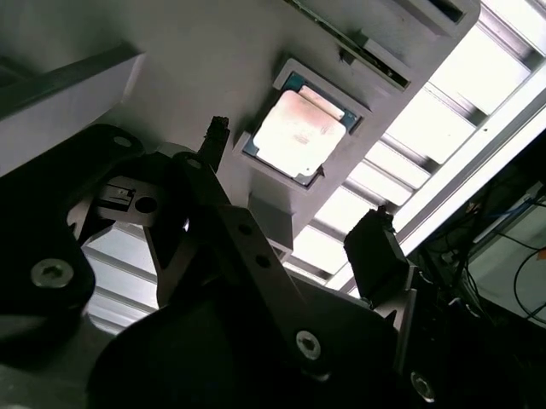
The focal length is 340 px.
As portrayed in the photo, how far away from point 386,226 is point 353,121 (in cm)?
7.6

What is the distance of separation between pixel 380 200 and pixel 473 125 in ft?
0.24

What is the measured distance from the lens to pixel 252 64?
0.610ft

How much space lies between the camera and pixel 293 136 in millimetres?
193

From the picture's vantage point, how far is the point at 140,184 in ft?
0.32

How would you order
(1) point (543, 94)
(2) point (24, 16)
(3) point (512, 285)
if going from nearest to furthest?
(2) point (24, 16) → (1) point (543, 94) → (3) point (512, 285)

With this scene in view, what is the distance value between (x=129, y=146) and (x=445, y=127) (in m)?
0.19

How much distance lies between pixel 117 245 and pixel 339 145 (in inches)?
7.40

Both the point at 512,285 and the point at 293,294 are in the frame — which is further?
the point at 512,285

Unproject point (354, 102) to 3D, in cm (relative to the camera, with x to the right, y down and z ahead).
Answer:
(4.6, -5.5, 18.6)

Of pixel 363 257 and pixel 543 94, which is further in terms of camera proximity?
pixel 543 94

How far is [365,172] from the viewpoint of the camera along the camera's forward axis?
0.756ft

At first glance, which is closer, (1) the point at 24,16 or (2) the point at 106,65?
(2) the point at 106,65

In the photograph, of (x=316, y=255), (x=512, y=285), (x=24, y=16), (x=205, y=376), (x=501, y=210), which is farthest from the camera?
(x=512, y=285)

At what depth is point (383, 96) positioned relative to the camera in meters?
0.19

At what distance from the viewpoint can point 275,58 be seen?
18.4 cm

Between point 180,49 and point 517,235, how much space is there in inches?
51.47

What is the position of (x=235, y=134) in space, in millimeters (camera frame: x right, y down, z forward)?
(-22, -42, 208)

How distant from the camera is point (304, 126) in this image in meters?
0.19

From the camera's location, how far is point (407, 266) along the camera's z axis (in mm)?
122

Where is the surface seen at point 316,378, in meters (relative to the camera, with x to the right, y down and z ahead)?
(0.008, 0.031, 0.059)

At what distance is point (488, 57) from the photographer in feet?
0.62
